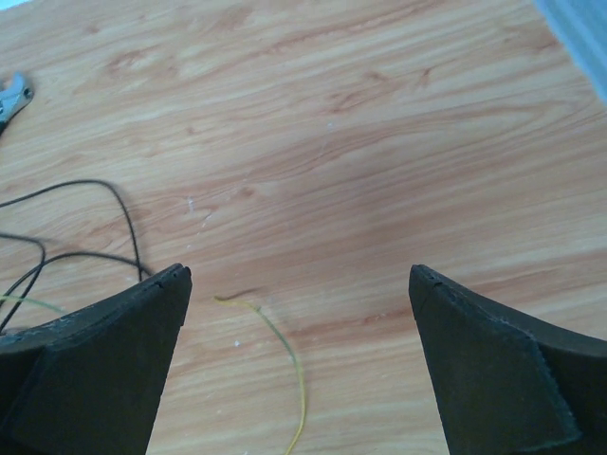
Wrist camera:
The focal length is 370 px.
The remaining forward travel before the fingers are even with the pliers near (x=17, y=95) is 25 centimeters.
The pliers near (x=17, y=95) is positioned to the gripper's left.
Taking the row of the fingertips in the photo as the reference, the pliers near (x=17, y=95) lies above it.
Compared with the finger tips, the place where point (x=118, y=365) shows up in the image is lower.
